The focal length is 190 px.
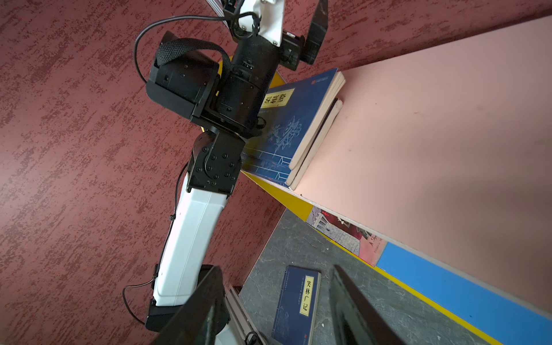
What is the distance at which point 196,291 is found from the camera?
0.253ft

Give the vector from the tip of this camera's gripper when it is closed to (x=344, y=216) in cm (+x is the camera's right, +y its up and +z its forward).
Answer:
(6.6, 1.0, 7.9)

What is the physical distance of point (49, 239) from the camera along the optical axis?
48.4 centimetres

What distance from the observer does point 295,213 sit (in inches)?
20.19

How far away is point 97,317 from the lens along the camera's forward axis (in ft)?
1.840

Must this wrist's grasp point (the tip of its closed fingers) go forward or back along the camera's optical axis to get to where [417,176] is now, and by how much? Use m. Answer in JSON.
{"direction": "forward", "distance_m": 0.057}

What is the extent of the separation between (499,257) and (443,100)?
4.83 inches

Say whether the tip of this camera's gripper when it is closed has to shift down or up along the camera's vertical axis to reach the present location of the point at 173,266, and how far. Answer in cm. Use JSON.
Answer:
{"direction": "down", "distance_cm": 8.2}

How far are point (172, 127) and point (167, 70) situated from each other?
0.446 meters

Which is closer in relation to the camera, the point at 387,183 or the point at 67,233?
the point at 387,183

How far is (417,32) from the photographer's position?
391 mm

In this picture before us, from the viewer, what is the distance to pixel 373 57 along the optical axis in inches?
19.06

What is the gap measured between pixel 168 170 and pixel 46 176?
26.1cm

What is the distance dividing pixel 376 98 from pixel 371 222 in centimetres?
14.2

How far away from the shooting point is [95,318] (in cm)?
55.7

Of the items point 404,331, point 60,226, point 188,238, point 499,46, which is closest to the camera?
point 499,46

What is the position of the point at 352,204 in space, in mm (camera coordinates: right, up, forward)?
(72, -31, 175)

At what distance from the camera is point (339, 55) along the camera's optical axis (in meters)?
0.537

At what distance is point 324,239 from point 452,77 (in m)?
0.547

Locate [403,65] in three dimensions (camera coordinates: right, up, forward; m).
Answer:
(0.151, 0.111, 0.225)

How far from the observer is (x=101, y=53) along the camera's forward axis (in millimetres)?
492

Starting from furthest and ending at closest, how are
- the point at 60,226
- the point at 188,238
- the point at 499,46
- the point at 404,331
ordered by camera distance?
the point at 60,226 > the point at 404,331 > the point at 188,238 > the point at 499,46

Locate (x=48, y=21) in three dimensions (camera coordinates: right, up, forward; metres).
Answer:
(-0.506, 0.310, 0.437)

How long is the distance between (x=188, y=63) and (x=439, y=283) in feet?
1.484

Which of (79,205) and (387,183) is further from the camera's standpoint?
(79,205)

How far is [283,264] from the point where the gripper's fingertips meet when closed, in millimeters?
655

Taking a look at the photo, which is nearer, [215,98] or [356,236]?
[215,98]
